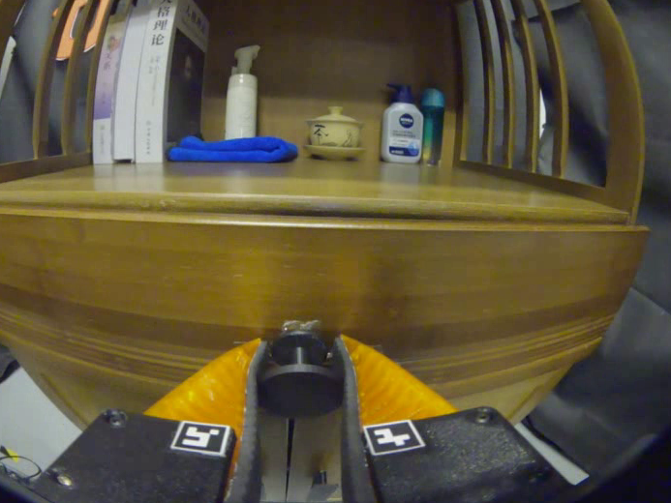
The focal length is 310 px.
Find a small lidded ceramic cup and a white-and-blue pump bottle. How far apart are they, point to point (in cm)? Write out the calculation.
Small lidded ceramic cup: pixel (334, 133), depth ≈ 39.6 cm
White-and-blue pump bottle: pixel (402, 125), depth ≈ 42.9 cm
Gap across the image ≈ 11.0 cm
Depth gap = 42.9 − 39.6 = 3.3 cm
Distance = √(gap across the image² + depth gap²) = √(11.0² + 3.3²) = 11.5 cm
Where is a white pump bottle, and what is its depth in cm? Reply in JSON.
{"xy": [241, 96], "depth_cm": 40.6}
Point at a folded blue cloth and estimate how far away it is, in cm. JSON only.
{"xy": [234, 149], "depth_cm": 33.5}
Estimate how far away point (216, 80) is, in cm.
43.7
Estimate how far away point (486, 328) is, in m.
0.154
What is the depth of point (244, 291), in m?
0.143
